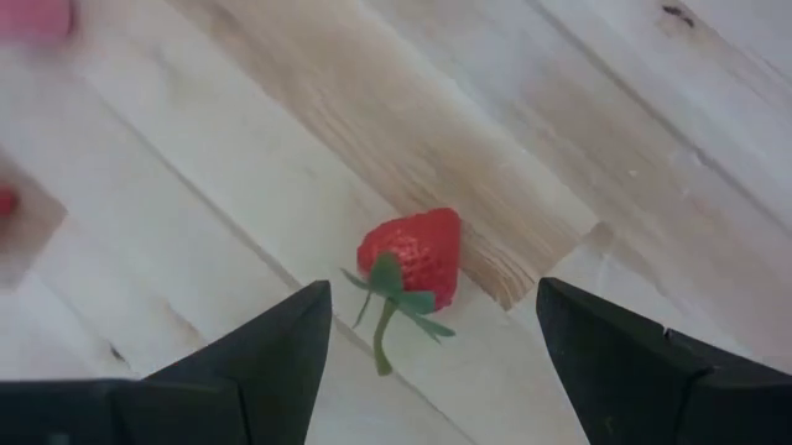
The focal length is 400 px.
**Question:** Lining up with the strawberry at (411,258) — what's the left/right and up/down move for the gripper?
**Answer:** Left by 0.3 inches and up by 0.3 inches

